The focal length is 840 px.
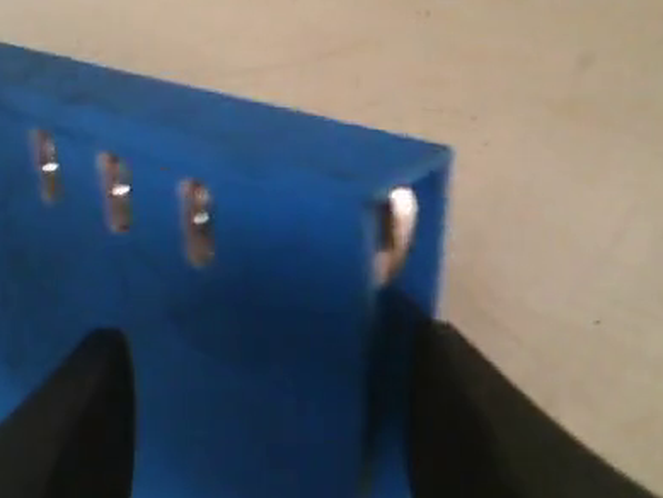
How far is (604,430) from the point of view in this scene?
0.155 meters

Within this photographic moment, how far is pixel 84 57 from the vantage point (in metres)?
0.265

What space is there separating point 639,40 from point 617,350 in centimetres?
5.7

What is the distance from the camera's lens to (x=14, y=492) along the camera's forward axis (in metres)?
0.077

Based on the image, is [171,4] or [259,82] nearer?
[259,82]

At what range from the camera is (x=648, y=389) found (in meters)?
0.152

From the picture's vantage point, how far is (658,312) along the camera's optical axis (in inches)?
5.99

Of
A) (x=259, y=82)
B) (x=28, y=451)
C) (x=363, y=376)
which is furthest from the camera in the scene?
(x=259, y=82)

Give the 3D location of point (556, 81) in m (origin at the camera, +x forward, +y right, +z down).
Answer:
(0.168, 0.044, -0.033)

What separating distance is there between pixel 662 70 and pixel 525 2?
0.032 m

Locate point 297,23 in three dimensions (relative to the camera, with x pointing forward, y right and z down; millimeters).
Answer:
(212, -9, -58)

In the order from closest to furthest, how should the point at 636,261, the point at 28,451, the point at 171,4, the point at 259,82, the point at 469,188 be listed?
the point at 28,451 → the point at 636,261 → the point at 469,188 → the point at 259,82 → the point at 171,4

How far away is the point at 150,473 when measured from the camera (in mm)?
129

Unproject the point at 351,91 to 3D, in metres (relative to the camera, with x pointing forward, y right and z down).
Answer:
(0.198, 0.005, -0.037)

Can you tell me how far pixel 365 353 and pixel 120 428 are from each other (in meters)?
0.030

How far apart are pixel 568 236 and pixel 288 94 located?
0.080m

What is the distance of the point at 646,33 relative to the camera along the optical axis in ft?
0.522

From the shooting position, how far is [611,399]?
0.508 ft

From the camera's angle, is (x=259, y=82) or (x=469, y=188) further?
(x=259, y=82)

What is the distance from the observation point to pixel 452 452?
0.288ft

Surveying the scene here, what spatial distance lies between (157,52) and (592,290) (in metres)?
0.145

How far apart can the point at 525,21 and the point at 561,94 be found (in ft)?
0.061

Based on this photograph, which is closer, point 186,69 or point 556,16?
point 556,16
